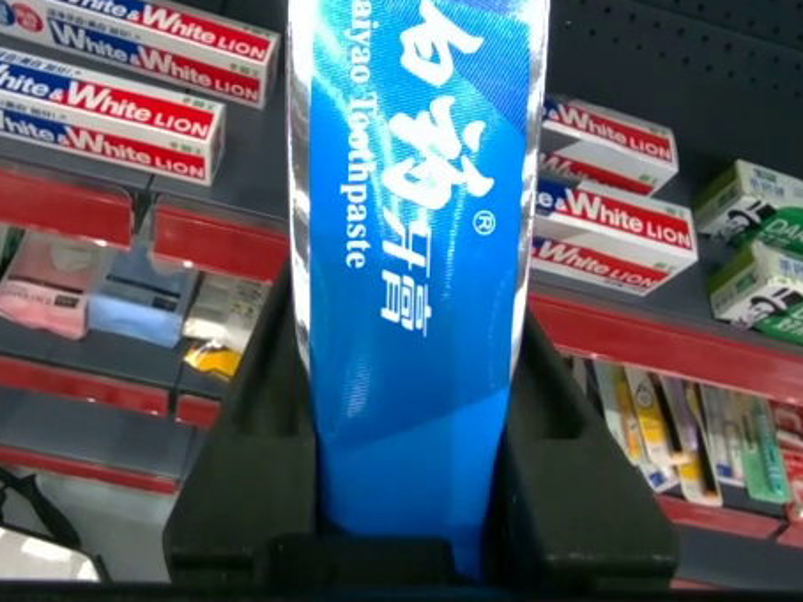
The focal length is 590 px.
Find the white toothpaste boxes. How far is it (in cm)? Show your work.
Pixel: (87, 87)
Edge pixels: (24, 140), (45, 58)
Apparent span = √((45 - 24)² + (140 - 58)²) = 85 px
Actual span ≈ 5.4 cm
Distance = focal length × actual span / apparent span = 590 × 5.4 / 85 = 37.5 cm
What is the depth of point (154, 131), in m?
0.356
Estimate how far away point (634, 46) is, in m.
0.556
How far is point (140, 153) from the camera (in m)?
0.374
